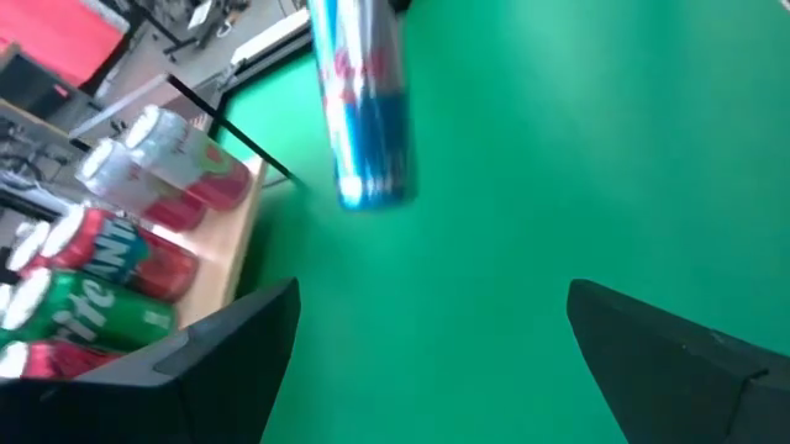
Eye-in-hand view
<question>Determine the physical width of the red can at (96, 244).
[A] 2.3 inches [B] 3.9 inches</question>
<answer>A</answer>
<question>Find the distance between the green can at (72, 307) and the camera.
[A] 57.8 inches [B] 12.9 inches [C] 27.3 inches [D] 122.5 inches</question>
<answer>B</answer>
<question>How far away from the viewer does the blue can at (354, 24) sit?
[A] 8.1 inches [B] 5.4 inches [C] 12.2 inches [D] 3.6 inches</question>
<answer>A</answer>
<question>Determine the distance from the green can at (72, 307) to the red can at (96, 244).
[A] 2.4 inches [B] 3.4 inches [C] 4.9 inches [D] 7.0 inches</question>
<answer>A</answer>
